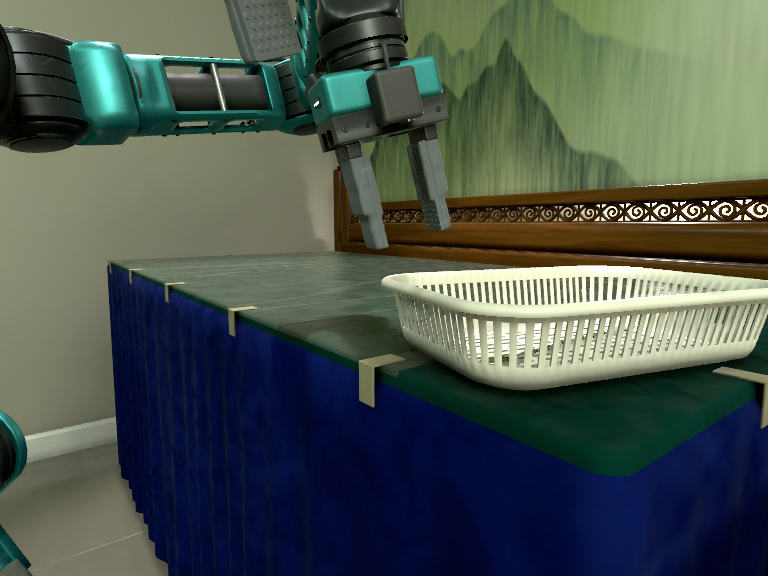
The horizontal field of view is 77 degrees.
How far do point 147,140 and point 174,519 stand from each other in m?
1.47

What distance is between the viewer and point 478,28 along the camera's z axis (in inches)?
59.93

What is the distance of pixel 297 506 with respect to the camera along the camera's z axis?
1.906ft

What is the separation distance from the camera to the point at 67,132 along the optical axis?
0.46 meters

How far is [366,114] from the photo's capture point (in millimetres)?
361

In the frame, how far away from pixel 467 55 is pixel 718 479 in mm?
1513

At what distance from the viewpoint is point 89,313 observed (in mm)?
1881

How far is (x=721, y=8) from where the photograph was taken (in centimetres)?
101.1

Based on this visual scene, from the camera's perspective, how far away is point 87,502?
5.061 ft

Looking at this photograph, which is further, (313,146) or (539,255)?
(313,146)

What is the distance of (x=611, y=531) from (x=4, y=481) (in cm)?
53.1

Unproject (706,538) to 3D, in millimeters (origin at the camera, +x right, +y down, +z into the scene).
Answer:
(225, 175, 339)

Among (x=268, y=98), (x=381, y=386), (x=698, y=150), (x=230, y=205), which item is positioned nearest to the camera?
(x=381, y=386)

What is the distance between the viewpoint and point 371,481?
0.44 metres

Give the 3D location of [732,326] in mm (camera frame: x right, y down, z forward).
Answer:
(292, 32, 408)

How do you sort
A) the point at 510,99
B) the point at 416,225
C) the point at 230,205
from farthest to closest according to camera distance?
the point at 230,205 > the point at 416,225 > the point at 510,99

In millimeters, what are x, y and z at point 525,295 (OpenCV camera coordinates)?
(169, 9, 582)

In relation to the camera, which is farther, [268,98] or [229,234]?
[229,234]

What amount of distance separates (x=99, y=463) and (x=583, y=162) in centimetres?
192.4

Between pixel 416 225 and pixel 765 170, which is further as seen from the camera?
pixel 416 225

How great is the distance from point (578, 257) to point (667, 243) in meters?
0.22

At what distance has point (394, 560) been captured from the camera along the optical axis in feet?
1.38

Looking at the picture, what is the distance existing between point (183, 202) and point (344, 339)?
1.77 m
